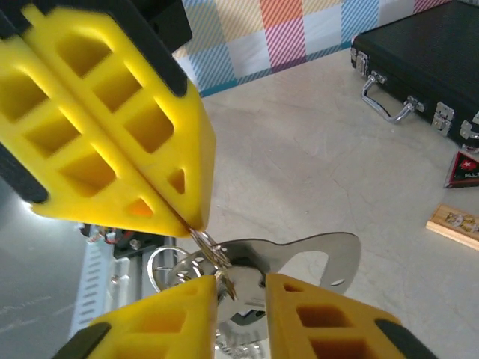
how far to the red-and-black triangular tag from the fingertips ~36.8cm
